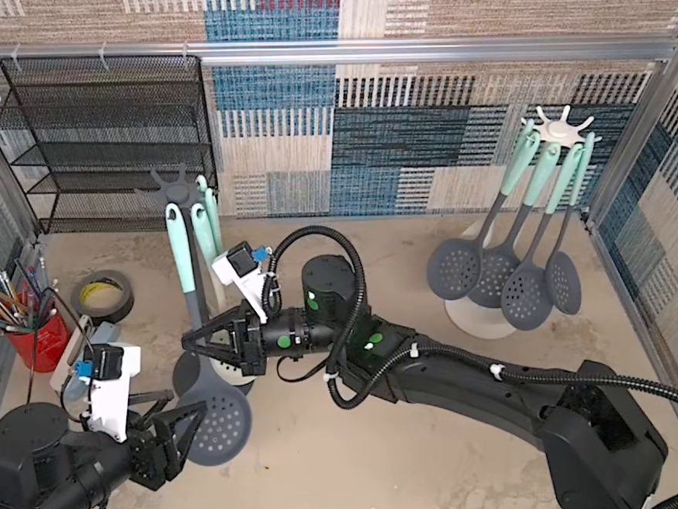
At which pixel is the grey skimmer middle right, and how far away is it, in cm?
(496, 262), 95.7 cm
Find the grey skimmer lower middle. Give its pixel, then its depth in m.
(527, 294), 0.935 m
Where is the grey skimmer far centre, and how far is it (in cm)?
(454, 265), 97.3 cm
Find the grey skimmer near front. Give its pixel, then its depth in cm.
(562, 280), 95.5 cm
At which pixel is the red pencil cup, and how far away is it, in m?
(19, 306), 0.968 m
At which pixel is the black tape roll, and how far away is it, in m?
(102, 294), 1.114 m
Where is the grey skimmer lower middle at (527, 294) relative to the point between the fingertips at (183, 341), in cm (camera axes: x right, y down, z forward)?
50.8, -5.1, 21.4
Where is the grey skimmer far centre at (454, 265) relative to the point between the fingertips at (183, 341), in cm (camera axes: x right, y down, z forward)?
40.2, -9.7, 25.2
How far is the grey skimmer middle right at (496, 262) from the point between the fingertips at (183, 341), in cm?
53.2
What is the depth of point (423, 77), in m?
1.02
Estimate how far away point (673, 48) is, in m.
0.95
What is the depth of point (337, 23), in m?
0.94
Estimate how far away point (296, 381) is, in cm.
74.6
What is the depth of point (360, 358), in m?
0.65
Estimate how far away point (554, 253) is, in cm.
90.1
